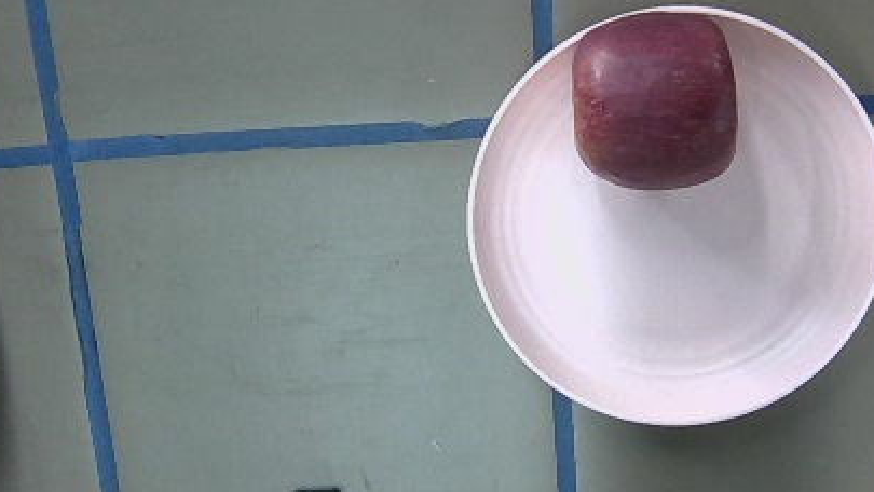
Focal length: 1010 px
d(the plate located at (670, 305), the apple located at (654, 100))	12.9 cm
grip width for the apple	6.6 cm
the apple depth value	40.3 cm
